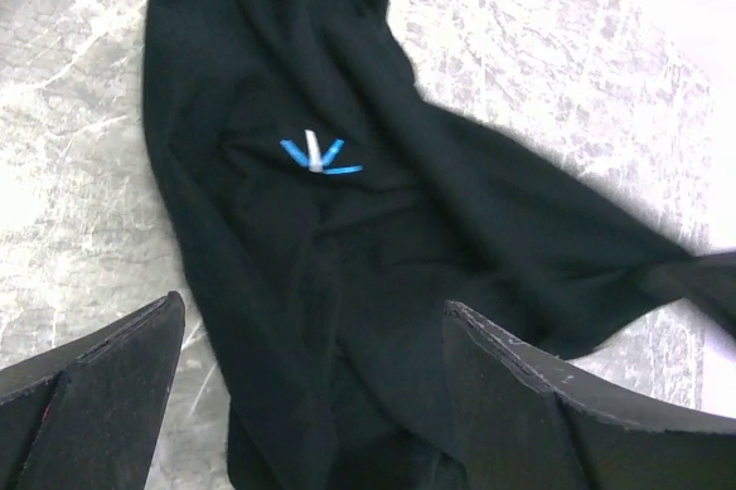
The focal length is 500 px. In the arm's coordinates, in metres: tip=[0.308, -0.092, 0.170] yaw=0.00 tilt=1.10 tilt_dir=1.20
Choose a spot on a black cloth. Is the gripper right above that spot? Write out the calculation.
Black cloth: pixel (325, 255)
Where the gripper would land: (160, 302)
Offset right in the picture ≈ 0.099 m
Offset up in the picture ≈ 0.032 m
Picture right, in the arm's axes = (cos(yaw), sin(yaw)) = (cos(0.00), sin(0.00)) = (1.000, 0.000)
Picture up, in the arm's axes = (-sin(yaw), cos(yaw)) = (0.000, 1.000)
Move = offset right × picture right + offset up × picture up = 0.099 × (1.000, 0.000) + 0.032 × (0.000, 1.000) = (0.099, 0.032) m
Target = tip + move = (0.308, -0.092) + (0.099, 0.032) = (0.407, -0.060) m
Distance to move = √(0.099² + 0.032²) = 0.104 m
Lined up (within 0.02 m)? 0.104 ≥ 0.02, so no
